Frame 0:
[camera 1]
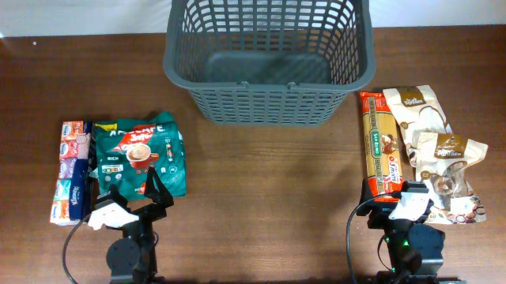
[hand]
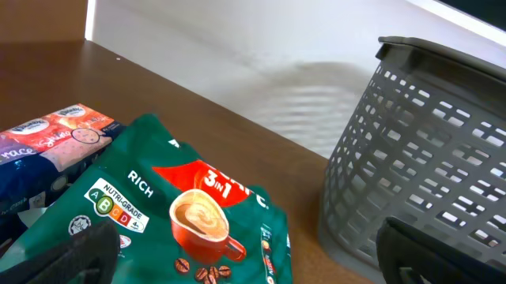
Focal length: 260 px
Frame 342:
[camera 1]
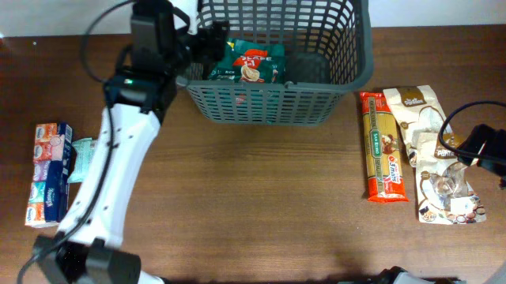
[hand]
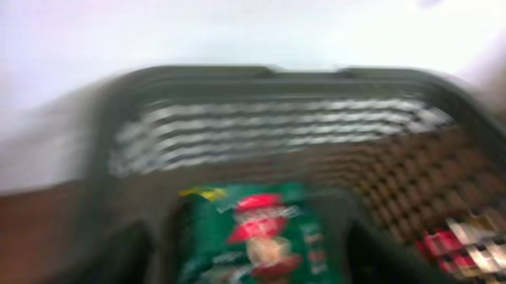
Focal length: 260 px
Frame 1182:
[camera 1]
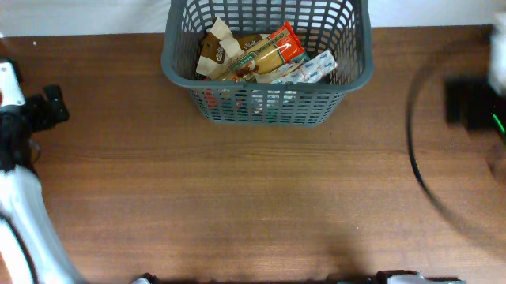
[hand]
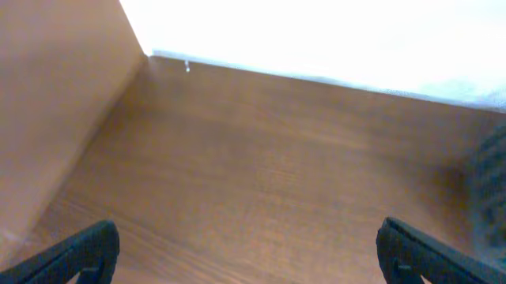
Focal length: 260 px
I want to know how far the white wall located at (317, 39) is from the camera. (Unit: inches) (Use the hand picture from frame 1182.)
Approximately 18.3 inches.
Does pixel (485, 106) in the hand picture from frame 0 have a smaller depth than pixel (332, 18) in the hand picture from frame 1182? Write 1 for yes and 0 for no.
1
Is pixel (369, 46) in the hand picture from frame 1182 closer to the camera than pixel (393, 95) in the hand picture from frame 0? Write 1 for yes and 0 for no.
0
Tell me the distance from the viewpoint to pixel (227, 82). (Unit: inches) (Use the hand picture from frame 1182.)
Approximately 21.7 inches.
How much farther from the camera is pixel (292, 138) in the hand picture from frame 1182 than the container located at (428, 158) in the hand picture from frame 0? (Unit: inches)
9.0 inches.
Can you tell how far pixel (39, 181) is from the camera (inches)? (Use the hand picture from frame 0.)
Approximately 8.6 inches.
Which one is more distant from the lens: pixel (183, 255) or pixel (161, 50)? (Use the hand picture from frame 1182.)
Pixel (161, 50).
